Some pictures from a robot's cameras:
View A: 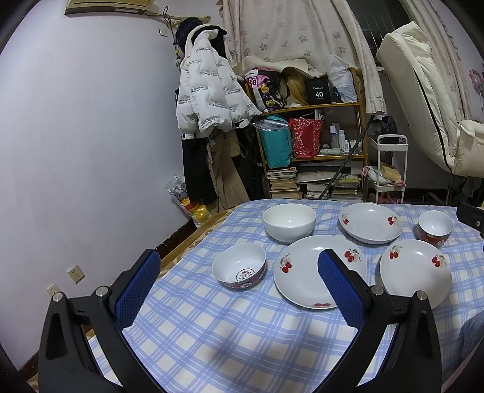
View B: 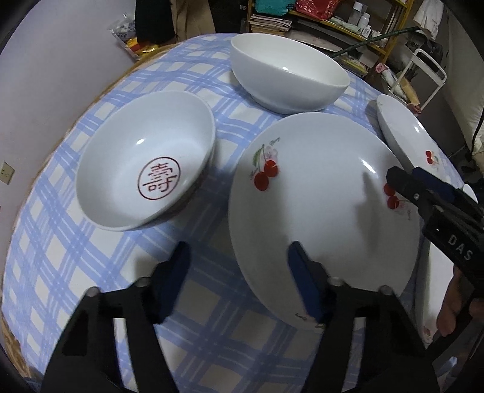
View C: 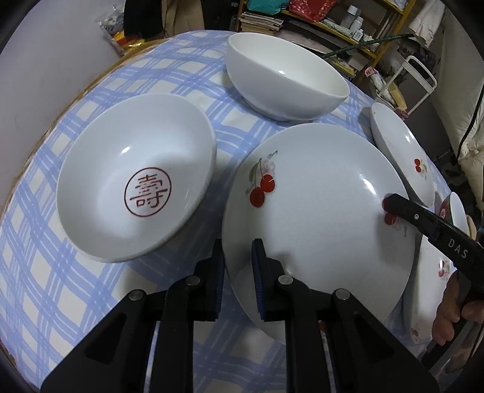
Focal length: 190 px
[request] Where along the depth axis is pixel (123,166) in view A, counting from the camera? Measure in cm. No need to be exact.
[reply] 96 centimetres
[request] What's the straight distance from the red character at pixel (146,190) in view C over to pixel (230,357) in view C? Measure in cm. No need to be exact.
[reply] 14 centimetres
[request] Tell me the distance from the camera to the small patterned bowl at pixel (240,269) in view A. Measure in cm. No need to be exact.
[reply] 38 centimetres
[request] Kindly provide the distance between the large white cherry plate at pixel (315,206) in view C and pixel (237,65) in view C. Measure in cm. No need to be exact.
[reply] 14 centimetres
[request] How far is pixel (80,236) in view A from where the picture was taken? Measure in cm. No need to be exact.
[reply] 74 centimetres
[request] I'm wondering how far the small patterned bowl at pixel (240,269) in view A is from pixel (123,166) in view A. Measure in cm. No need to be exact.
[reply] 97 centimetres
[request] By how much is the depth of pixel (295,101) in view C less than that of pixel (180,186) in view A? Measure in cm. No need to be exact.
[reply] 107 centimetres
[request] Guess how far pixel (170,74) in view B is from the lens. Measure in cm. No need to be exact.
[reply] 21 centimetres
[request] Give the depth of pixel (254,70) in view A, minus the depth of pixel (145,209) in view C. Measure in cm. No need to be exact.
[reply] 81 centimetres
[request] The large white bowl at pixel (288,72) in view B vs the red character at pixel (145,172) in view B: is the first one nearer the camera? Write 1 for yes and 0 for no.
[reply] 1
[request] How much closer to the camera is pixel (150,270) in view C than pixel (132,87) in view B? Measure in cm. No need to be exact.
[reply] 9 centimetres
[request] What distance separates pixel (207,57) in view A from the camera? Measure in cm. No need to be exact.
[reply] 84 centimetres
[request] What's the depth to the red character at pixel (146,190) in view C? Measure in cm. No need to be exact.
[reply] 13 centimetres
